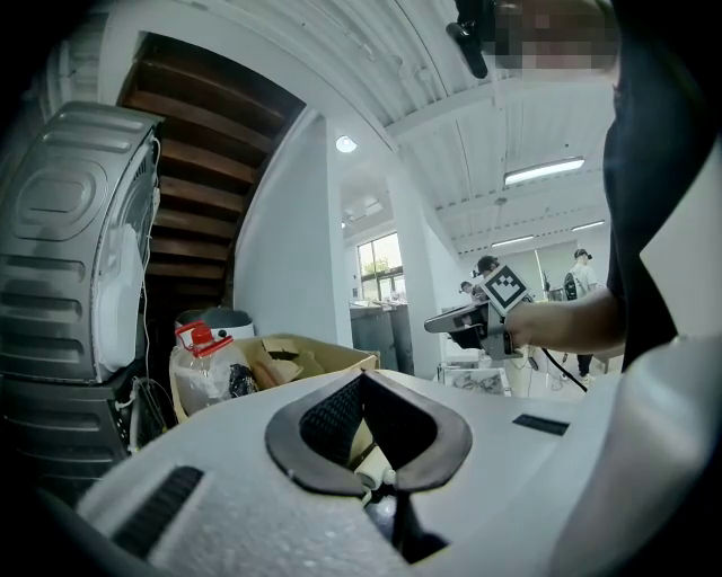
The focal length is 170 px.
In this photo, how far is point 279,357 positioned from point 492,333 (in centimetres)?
76.4

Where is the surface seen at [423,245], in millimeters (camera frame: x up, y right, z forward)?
(349, 528, 1366)

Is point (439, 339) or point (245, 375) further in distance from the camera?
point (439, 339)

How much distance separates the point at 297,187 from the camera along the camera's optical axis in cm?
100.2

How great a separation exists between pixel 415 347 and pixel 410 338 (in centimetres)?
24.4

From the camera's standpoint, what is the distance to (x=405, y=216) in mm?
1469

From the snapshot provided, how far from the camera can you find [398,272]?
415.2 cm

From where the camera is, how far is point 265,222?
128.2cm

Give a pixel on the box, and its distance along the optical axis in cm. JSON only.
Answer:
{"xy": [326, 357], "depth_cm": 69.7}

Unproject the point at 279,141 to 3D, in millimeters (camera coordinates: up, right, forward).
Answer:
(1126, -633, 1002)

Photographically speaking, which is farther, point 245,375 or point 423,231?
point 423,231

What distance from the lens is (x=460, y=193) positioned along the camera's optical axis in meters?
2.378

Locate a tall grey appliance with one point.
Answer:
[80,248]

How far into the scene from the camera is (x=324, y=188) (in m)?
0.828

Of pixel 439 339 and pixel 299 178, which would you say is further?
pixel 439 339

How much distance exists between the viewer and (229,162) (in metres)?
0.949

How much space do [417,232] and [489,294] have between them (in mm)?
1302

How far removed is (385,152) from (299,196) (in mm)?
958

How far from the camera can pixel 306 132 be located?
1041 mm
